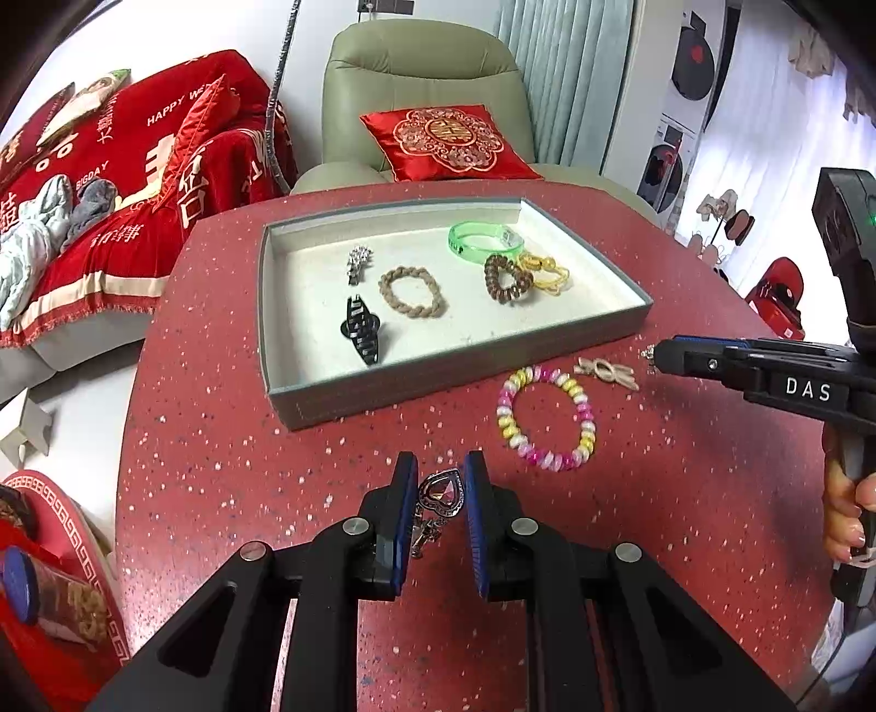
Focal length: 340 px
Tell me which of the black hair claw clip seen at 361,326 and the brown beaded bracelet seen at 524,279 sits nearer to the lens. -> black hair claw clip
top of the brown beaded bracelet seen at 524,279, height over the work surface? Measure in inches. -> 1.1
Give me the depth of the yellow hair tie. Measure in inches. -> 11.7
